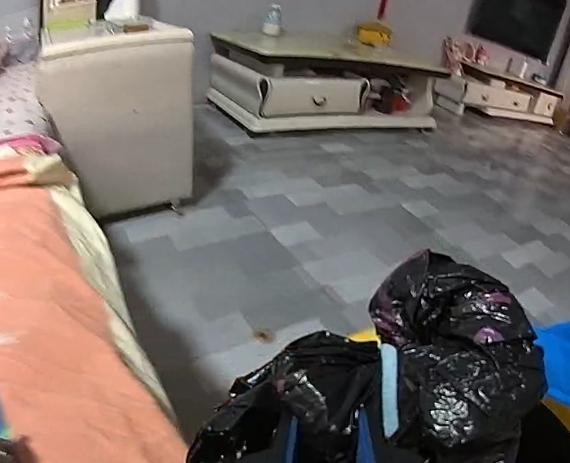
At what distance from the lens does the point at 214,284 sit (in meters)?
1.139

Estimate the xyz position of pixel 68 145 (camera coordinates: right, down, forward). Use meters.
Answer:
(-0.619, -0.271, 1.096)

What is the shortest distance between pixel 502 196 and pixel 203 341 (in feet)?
5.609

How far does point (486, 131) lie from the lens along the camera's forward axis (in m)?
3.063

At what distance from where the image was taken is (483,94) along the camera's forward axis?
10.792 ft

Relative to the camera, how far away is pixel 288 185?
5.479 ft

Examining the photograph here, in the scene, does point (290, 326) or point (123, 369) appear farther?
point (290, 326)

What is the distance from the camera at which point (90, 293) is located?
34.9 cm

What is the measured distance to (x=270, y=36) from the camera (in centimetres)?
224.9

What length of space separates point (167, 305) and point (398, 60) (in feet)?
6.406

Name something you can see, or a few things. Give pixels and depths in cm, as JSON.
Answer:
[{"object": "crumpled black plastic bag", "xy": [435, 386], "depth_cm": 10.1}, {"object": "low TV stand", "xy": [325, 83], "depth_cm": 203.8}, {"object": "cream bedside cabinet", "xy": [118, 103], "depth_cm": 111.7}, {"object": "bed", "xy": [49, 331], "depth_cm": 29.5}]

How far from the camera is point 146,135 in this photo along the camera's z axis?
1216 millimetres

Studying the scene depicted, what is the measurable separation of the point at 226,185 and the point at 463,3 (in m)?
2.807

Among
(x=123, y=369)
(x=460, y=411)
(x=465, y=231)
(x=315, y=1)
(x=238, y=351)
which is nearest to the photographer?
(x=460, y=411)

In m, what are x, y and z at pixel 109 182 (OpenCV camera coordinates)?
(-0.538, -0.168, 1.233)

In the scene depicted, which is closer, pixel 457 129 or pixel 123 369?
pixel 123 369

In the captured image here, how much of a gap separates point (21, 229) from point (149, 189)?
0.947 metres

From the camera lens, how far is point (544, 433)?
26.4cm
